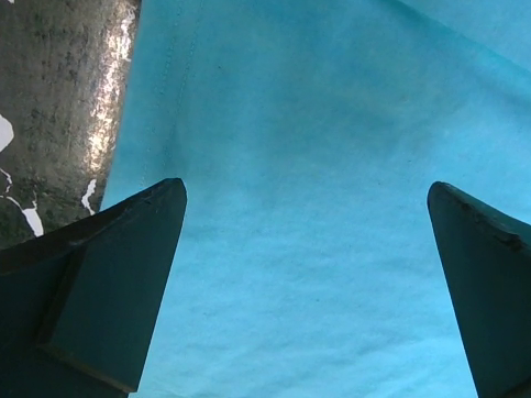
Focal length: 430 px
If the hand keeps moving straight where it points, how far until the fingertips are level with the turquoise cloth near 355,43? Tell me briefly.
Answer: Estimated 38 mm.
Relative to my gripper, is the turquoise cloth near 355,43 on the left or the right? Tell me briefly.
Answer: Right, I think.
